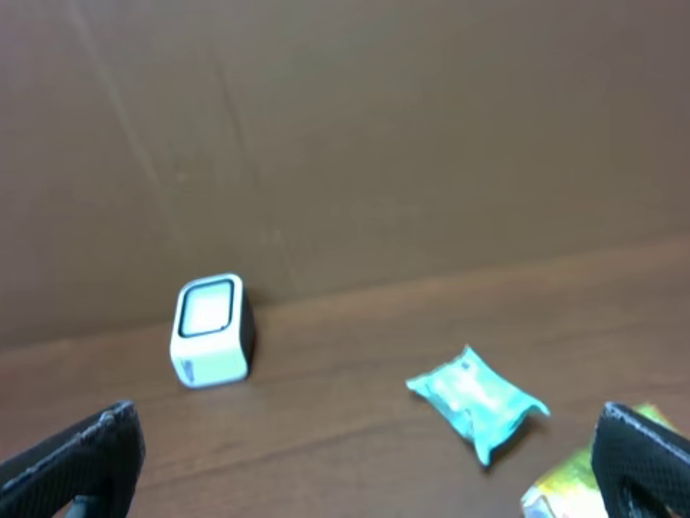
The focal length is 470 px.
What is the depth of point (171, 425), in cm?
54.8
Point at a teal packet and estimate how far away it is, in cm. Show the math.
Position in the image: (479, 402)
Edge pixels: (451, 423), (499, 376)
Apparent size = sqrt((499 - 451)**2 + (423 - 376)**2) = 67 px
Physical size ~ 6.8 cm
Distance from the camera = focal length * physical size / apparent size = 470 * 6.8 / 67 = 47.7 cm
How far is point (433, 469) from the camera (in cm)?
42.7
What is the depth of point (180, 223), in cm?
66.3
